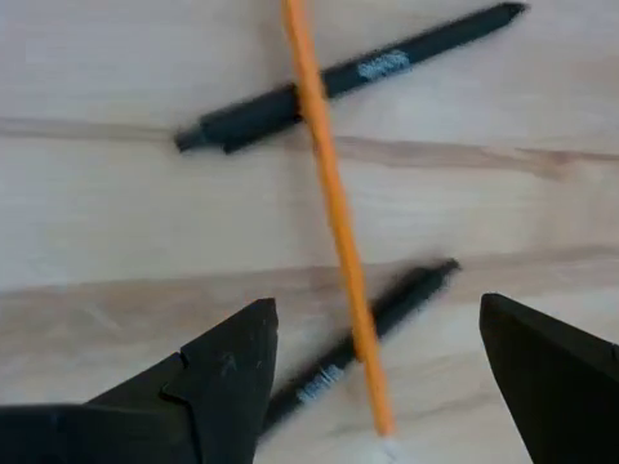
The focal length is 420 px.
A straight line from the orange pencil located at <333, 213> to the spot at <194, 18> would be 7.2 cm long.
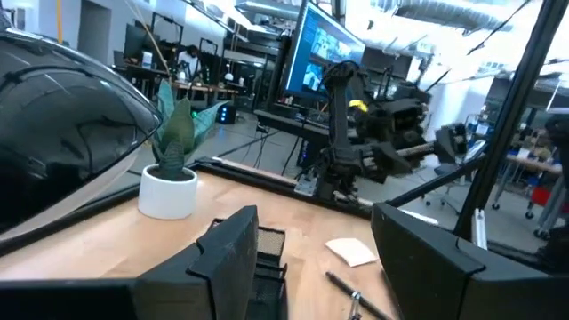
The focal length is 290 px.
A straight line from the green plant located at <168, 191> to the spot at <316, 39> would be 113.9 cm long.
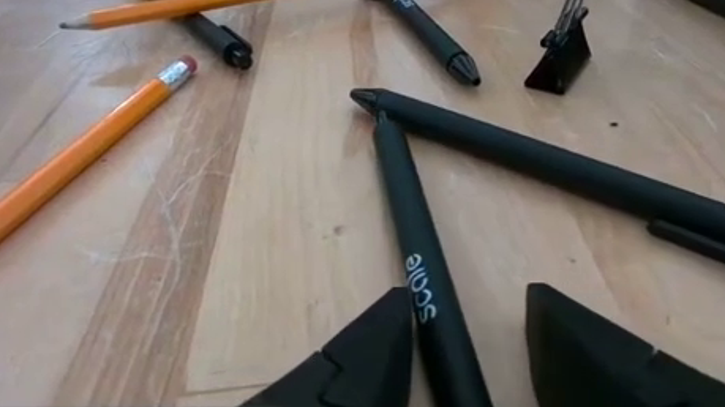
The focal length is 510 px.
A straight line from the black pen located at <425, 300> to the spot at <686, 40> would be 17.7 cm long.
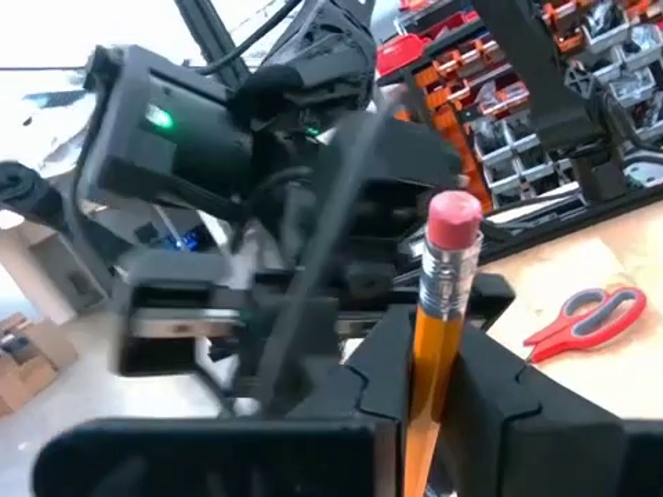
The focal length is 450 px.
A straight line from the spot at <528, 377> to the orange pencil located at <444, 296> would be 1.8 cm long.
